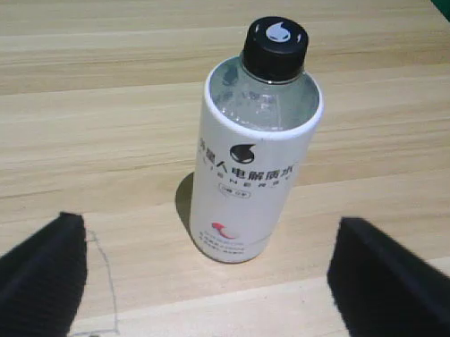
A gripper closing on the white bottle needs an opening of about 6.0cm.
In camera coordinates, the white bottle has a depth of 24.2cm.
